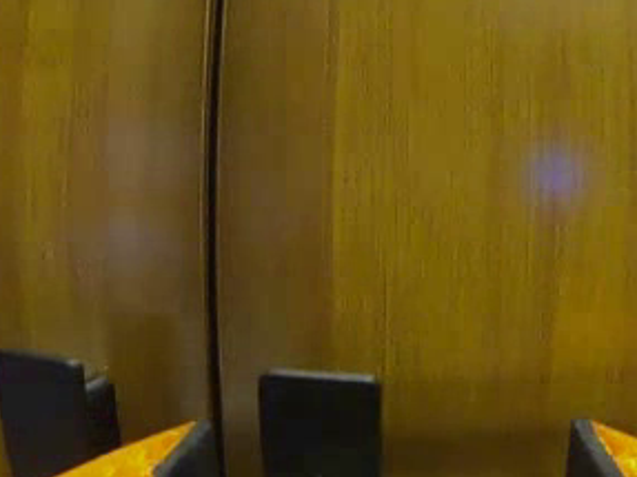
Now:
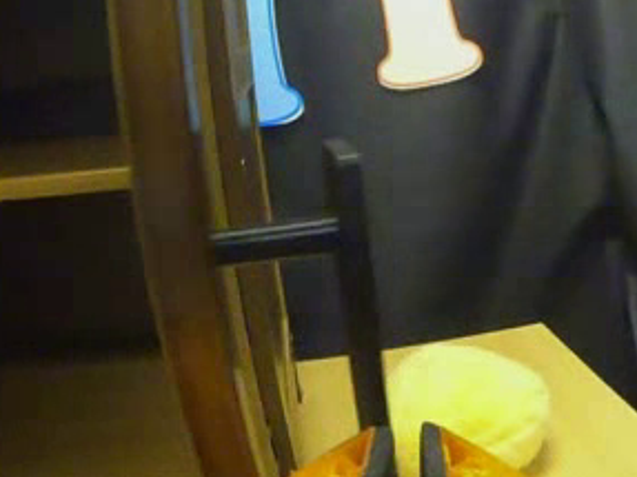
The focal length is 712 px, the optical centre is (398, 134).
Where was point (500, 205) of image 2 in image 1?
out of view
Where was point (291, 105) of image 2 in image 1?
out of view
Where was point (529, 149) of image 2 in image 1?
out of view
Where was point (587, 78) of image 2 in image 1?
out of view
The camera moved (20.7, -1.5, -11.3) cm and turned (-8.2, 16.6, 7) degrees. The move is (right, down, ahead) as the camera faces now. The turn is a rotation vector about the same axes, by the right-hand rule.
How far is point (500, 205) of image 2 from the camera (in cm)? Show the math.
Match in image 1: out of view, so can't triangulate
Depth by eye ≈ 119.1 cm
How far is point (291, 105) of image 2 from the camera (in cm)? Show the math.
Match in image 1: out of view, so can't triangulate
Depth by eye ≈ 114.6 cm
